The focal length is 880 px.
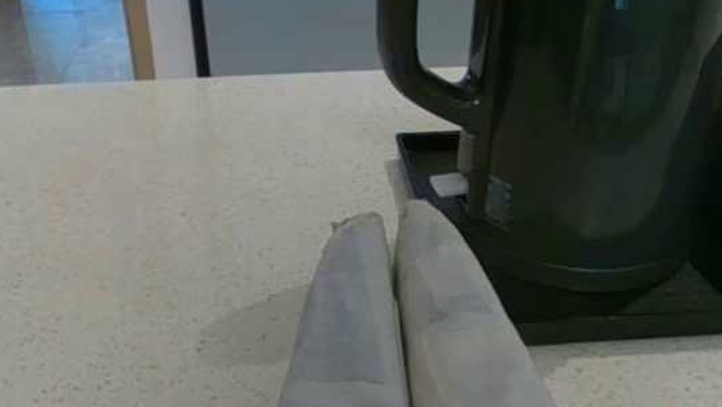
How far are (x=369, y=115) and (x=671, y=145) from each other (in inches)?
11.89

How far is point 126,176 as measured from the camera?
2.139ft

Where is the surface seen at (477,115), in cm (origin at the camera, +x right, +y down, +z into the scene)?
(6.5, -4.7, 50.1)

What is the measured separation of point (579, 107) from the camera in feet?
1.540

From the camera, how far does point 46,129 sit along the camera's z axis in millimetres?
730

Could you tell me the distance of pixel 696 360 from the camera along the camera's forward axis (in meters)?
0.464

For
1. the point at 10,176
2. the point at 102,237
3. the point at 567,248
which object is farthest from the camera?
the point at 10,176

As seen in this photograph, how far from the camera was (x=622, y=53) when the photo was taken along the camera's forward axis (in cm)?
45.3

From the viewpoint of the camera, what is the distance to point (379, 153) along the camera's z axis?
0.677 m

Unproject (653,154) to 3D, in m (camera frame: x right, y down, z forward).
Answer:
(0.155, -0.024, 0.481)

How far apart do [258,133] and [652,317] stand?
35.2cm

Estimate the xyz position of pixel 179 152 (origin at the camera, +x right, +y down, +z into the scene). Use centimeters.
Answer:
(-14.1, -3.8, 68.4)

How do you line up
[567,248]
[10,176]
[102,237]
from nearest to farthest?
[567,248]
[102,237]
[10,176]

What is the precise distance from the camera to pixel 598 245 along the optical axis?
501mm

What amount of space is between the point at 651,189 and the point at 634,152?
0.090 feet

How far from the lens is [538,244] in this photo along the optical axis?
510 mm

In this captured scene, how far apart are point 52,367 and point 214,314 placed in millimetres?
94

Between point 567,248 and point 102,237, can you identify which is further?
point 102,237

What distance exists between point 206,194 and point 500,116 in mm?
231

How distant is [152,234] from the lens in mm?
576

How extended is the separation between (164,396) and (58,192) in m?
0.253
